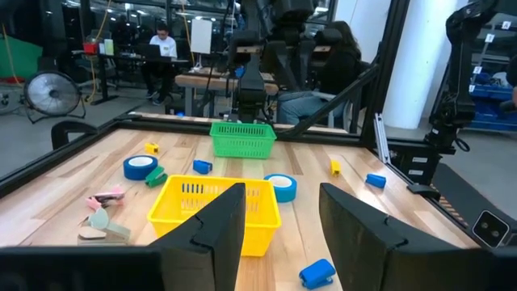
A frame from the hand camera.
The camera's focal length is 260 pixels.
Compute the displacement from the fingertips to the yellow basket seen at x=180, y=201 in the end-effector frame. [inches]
left 5 inches, down 6 inches and forward 9 inches
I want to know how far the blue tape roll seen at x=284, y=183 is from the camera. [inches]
19 inches
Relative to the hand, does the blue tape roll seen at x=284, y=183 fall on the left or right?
right
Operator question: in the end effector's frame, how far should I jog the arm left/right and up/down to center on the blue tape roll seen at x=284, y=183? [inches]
right 1 inch and down 6 inches
